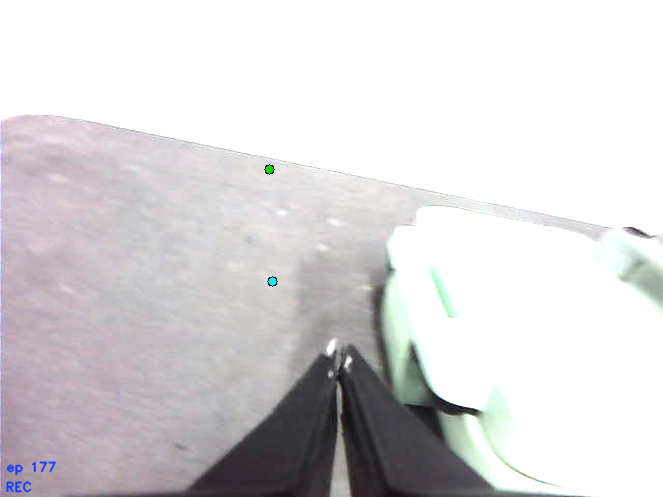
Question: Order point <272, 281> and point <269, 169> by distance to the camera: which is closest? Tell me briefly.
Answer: Point <272, 281>, it seems.

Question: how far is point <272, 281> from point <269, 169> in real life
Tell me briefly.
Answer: roughly 29.4 cm

